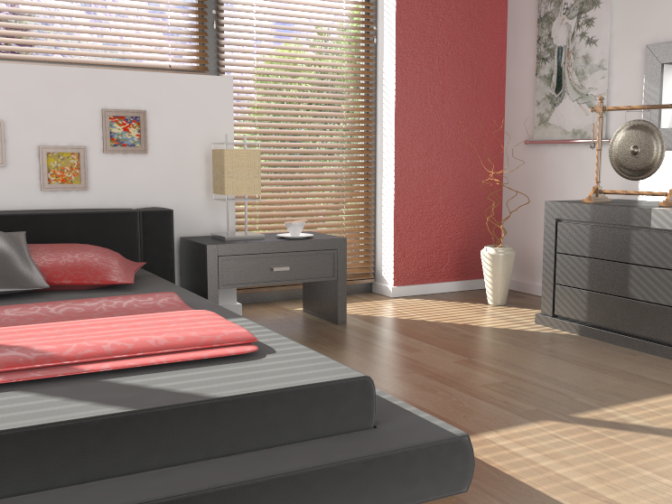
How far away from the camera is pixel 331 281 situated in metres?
3.94

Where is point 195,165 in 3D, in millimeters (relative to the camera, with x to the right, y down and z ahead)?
(-683, -420, 3955)

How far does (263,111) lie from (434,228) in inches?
48.2

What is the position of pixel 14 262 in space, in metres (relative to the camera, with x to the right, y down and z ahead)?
(-1.14, 0.04, 2.91)

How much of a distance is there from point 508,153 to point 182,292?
2628 millimetres

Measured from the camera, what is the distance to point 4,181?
3.57 meters

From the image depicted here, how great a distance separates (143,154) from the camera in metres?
3.83

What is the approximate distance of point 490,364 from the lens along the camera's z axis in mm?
3136

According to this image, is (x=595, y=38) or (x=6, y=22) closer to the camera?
(x=6, y=22)

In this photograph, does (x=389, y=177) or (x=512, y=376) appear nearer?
(x=512, y=376)

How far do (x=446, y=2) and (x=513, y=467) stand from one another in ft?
10.7

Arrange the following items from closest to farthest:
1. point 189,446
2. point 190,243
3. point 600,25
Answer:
point 189,446
point 190,243
point 600,25

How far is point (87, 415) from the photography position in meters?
1.57

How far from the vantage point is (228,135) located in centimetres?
379

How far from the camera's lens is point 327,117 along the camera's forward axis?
4631mm

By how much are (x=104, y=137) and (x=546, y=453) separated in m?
2.51

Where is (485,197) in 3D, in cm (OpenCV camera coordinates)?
(93, -34, 492)

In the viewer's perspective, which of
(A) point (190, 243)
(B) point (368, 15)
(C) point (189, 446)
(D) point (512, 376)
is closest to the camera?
(C) point (189, 446)

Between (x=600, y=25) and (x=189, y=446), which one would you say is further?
(x=600, y=25)

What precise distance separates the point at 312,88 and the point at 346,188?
0.60 metres

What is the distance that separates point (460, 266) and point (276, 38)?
173cm

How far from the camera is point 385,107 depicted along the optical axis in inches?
183

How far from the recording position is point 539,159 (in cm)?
467
